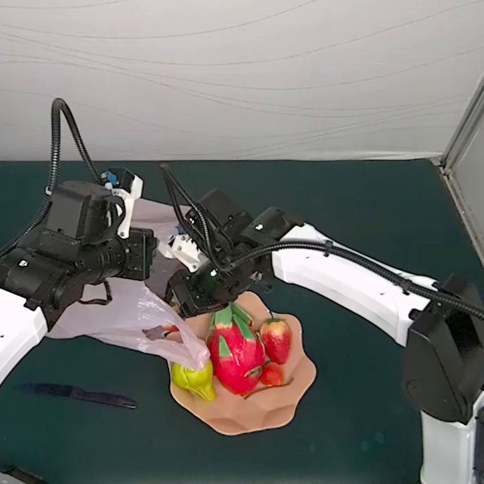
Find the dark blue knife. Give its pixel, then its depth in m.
(92, 398), 0.887 m
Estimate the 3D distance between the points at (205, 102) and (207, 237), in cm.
53.7
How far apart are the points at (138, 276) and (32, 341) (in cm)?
19.7
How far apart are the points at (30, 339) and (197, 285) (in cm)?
29.7
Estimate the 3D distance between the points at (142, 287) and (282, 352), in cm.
29.3
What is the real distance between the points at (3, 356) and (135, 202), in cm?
28.3
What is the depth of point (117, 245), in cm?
67.4
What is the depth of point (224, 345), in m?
0.836
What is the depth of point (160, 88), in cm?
111.3
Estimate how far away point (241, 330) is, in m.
0.856
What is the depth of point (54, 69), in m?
1.073
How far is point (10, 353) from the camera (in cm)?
48.6
